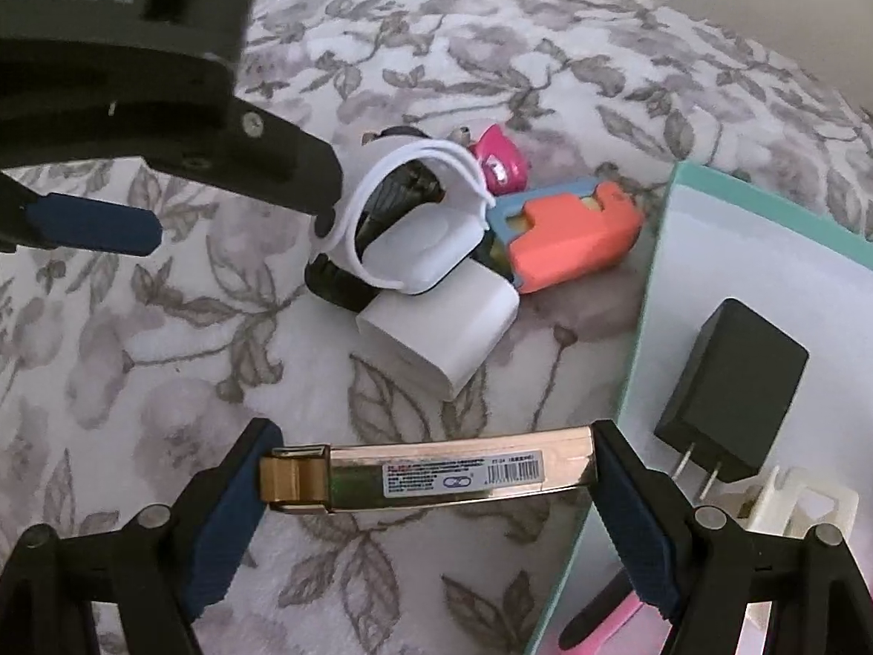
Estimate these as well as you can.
[request] A box must be placed so both the black plug and the white charger block at (442, 341) are to its right in the image. Which one should it sit just beside, the white charger block at (442, 341) or the black plug?
[reply] the white charger block
[request] To tow the white charger block at (442, 341) over to the black plug, which way should the robot drag it, left or right?
[reply] right
